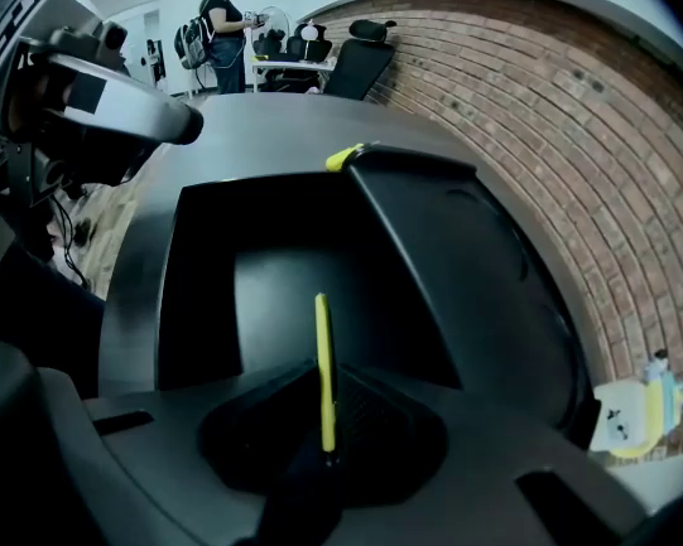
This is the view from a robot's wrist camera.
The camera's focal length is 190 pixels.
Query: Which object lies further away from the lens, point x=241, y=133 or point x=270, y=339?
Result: point x=241, y=133
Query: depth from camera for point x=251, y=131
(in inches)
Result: 9.7 in
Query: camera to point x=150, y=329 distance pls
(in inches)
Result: 3.6 in
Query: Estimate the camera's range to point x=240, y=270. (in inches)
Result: 5.3 in
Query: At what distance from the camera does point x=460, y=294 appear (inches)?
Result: 3.3 in
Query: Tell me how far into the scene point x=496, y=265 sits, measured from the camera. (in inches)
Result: 4.0 in
